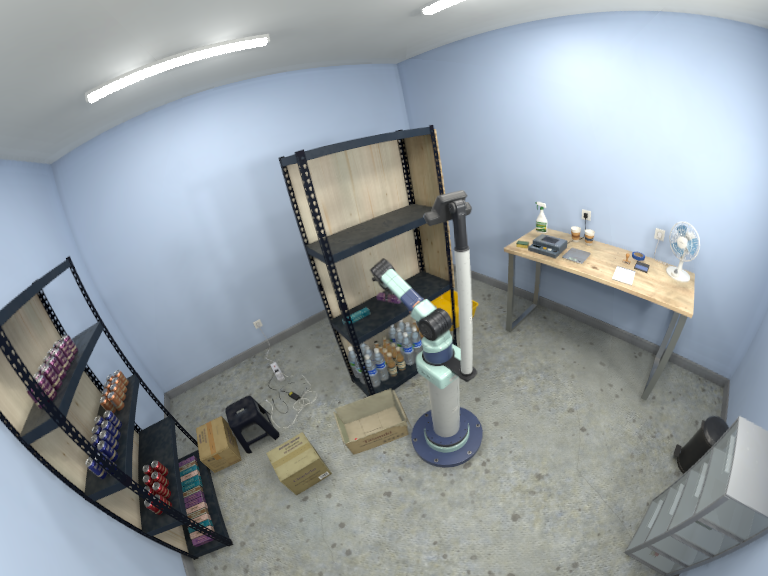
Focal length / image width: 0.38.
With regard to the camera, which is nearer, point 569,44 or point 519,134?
point 569,44

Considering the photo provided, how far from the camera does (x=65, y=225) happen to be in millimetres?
1378

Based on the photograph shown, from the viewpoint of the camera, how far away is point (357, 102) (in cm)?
270.9

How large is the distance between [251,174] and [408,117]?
1958mm

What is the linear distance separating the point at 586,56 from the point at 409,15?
131.5cm

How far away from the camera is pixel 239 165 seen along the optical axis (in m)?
2.289

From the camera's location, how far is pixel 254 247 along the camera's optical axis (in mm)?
2634

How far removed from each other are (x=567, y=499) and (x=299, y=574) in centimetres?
160.1

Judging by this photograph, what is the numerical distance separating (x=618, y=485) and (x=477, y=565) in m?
0.969

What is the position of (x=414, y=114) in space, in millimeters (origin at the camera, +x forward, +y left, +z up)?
(3001, -357, 2033)

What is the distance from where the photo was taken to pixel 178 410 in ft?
7.570

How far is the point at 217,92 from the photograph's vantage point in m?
1.906

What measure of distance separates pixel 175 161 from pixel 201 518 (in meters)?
2.800

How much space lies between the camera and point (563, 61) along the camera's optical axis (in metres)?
1.443

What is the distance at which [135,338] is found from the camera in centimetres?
211.0

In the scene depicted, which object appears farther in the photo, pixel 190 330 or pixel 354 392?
pixel 190 330

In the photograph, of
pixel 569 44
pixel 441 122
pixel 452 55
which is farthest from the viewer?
pixel 441 122

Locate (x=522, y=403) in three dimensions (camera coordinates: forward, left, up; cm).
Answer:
(184.8, -100.6, -83.9)

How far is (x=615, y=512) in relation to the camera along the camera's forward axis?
93.7cm

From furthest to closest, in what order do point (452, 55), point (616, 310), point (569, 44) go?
1. point (452, 55)
2. point (616, 310)
3. point (569, 44)

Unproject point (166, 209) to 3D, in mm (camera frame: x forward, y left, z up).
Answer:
(2016, 1917, 692)

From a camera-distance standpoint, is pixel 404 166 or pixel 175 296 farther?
pixel 175 296

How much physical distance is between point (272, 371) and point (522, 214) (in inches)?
113.08
